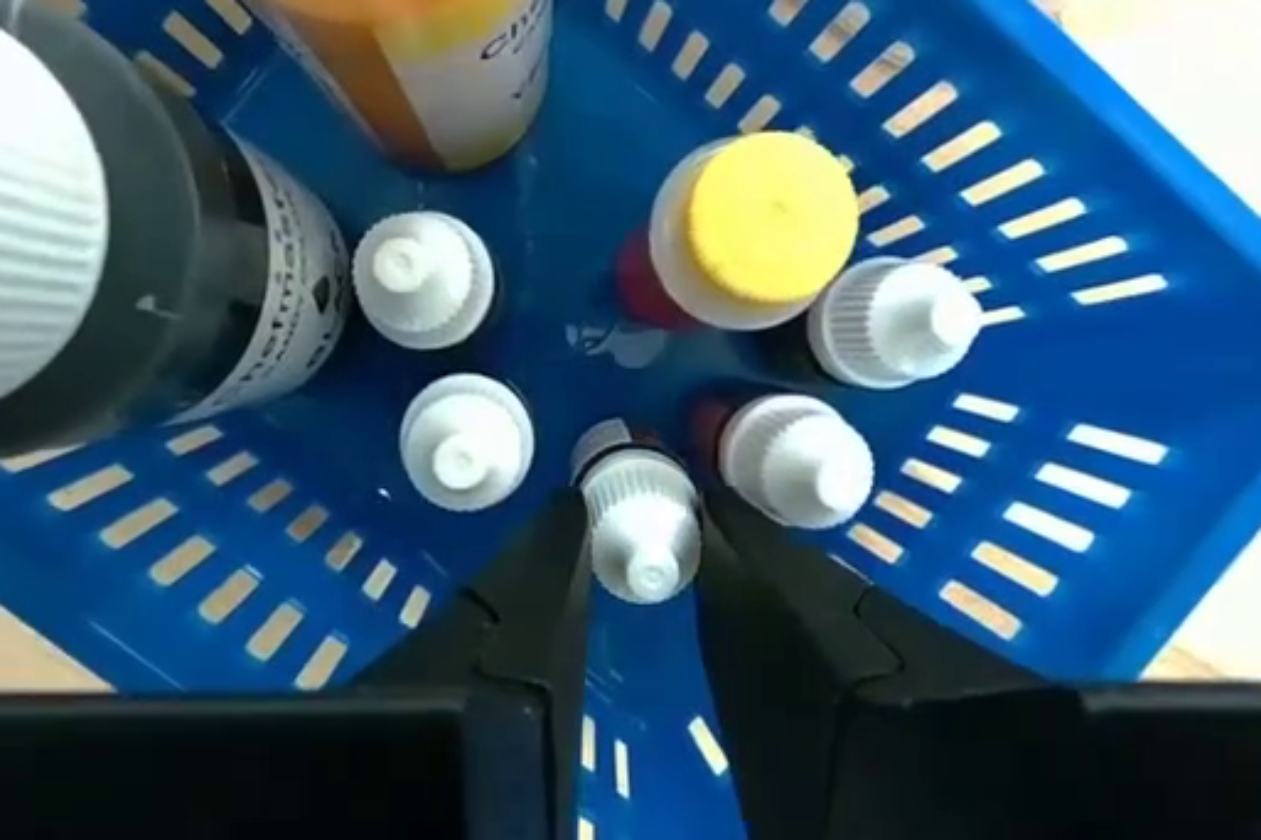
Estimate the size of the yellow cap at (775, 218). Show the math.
True size ≈ 1.6 cm
Edges: (687, 218), (859, 218)
Size in pixels = 859 − 687 = 172 px
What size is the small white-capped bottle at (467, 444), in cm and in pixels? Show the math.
True size ≈ 1.7 cm
Edges: (467, 374), (467, 512)
Size in pixels = 512 − 374 = 138 px
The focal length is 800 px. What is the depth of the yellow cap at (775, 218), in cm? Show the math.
Distance = focal length × true size / size in pixels = 800 × 1.6 / 172 = 7.4 cm
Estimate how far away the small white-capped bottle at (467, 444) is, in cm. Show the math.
Distance = focal length × true size / size in pixels = 800 × 1.7 / 138 = 9.9 cm
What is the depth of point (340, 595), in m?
0.113
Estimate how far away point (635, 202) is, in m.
0.135
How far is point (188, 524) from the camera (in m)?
0.102
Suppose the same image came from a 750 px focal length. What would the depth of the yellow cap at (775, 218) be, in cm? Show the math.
Distance = focal length × true size / size in pixels = 750 × 1.6 / 172 = 7.0 cm
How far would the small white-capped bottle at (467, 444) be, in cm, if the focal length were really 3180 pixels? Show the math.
Distance = focal length × true size / size in pixels = 3180 × 1.7 / 138 = 39.2 cm
